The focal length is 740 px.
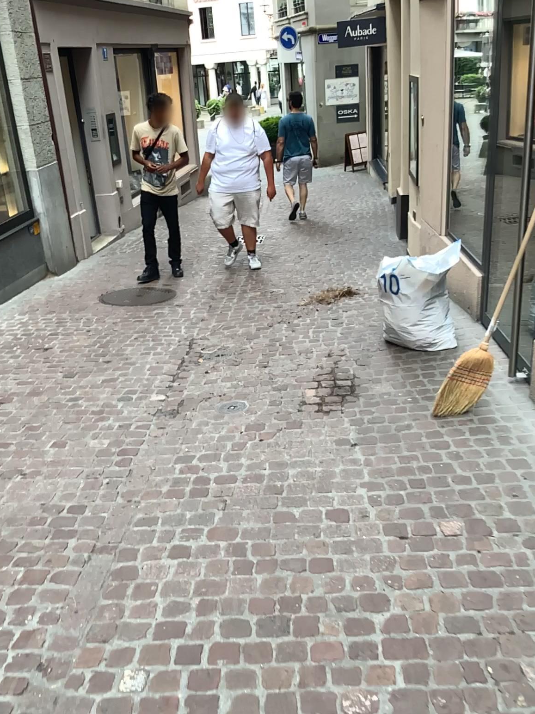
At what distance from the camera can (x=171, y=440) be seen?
3744 mm

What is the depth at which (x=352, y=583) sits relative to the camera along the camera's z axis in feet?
8.21

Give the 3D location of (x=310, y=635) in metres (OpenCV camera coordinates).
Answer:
(0.13, 0.86, 2.27)

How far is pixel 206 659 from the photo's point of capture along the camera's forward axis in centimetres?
220

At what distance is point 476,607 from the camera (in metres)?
2.34

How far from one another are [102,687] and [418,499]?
1446 millimetres

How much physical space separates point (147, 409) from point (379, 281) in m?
1.66

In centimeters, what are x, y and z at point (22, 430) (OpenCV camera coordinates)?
(-133, 40, 399)

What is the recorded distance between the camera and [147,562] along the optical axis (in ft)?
8.93

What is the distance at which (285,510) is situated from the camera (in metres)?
3.00

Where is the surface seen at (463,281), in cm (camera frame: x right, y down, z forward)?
(122, -47, 465)

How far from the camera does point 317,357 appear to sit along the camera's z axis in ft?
15.6

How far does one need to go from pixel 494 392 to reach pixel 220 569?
77.8 inches

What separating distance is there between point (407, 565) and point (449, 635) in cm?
37

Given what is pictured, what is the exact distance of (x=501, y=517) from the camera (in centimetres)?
281

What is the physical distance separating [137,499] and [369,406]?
140 centimetres

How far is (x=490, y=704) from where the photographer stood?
1.96 metres
